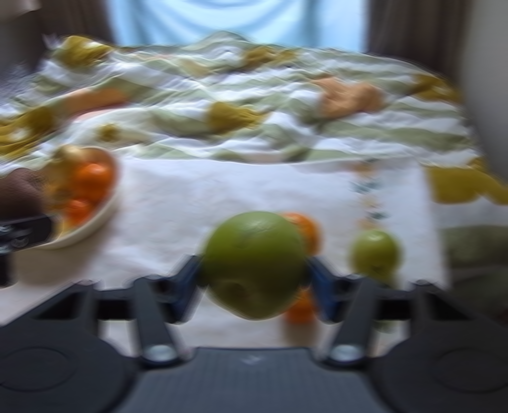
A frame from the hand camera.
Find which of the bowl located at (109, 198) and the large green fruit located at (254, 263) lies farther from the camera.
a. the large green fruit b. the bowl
b. the bowl

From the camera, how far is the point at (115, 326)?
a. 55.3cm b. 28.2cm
b. 28.2cm

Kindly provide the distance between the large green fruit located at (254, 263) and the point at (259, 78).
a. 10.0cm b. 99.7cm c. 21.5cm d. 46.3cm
b. 99.7cm

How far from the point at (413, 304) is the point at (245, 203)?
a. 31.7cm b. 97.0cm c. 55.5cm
a. 31.7cm

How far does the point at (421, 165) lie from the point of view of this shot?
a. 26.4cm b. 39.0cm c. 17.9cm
b. 39.0cm

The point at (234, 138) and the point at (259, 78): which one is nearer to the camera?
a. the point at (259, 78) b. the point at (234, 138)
b. the point at (234, 138)

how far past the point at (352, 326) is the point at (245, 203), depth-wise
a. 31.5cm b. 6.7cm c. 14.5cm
a. 31.5cm

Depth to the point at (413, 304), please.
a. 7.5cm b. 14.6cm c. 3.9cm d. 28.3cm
a. 7.5cm

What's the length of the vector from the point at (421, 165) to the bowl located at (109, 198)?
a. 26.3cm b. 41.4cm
b. 41.4cm

